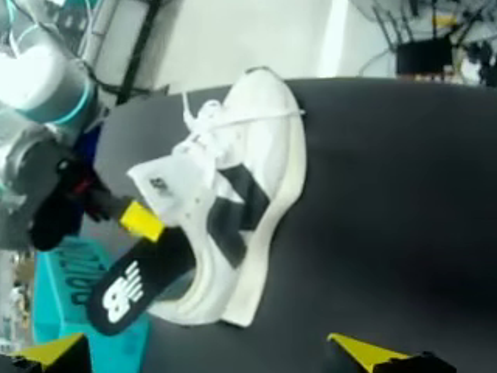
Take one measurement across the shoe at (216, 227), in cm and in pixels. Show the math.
Actual size ~ 23.4 cm
Edges: (216, 101), (216, 320)
Apparent size = 320 - 101 = 219 px
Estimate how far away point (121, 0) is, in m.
2.752
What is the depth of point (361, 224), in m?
0.265
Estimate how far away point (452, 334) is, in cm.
18.1
